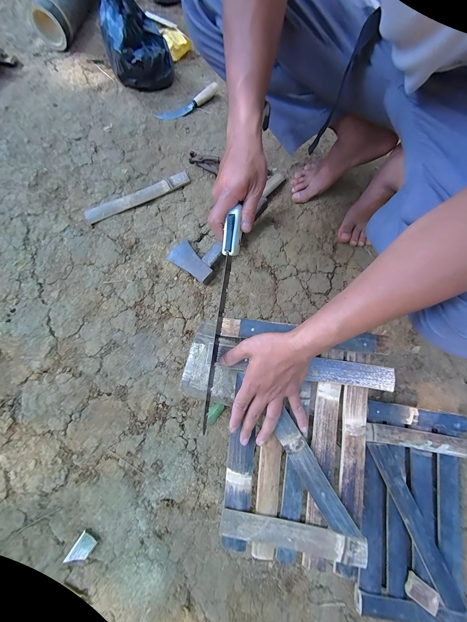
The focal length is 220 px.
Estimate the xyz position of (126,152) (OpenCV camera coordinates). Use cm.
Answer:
(-29.4, -43.3, 60.6)

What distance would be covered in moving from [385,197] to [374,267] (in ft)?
1.154

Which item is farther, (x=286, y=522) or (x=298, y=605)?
(x=298, y=605)

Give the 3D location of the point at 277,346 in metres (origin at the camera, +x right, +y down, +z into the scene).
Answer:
(0.058, 0.048, 0.295)

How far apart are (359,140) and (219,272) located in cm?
40.7

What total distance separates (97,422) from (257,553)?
367mm

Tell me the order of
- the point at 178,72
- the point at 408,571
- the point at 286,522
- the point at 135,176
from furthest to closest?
the point at 178,72 > the point at 135,176 > the point at 408,571 > the point at 286,522

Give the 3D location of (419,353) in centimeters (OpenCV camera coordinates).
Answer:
(43.5, 10.0, 51.8)

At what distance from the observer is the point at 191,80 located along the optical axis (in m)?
0.688

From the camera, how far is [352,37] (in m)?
0.336

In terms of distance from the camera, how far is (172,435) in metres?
0.451

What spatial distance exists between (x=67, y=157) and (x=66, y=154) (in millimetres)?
12

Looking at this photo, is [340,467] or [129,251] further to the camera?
[129,251]

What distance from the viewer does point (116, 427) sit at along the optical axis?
0.458 m

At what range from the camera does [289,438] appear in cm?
33.2

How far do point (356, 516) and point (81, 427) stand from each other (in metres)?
0.511

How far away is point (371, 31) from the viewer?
1.025 ft

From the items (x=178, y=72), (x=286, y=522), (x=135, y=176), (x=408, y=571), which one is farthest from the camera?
(x=178, y=72)

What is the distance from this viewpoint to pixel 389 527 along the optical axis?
41.1 centimetres

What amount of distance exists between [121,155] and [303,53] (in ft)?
1.573

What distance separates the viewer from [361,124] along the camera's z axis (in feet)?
1.472

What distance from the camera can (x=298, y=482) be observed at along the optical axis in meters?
0.336

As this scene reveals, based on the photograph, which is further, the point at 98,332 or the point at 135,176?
the point at 135,176
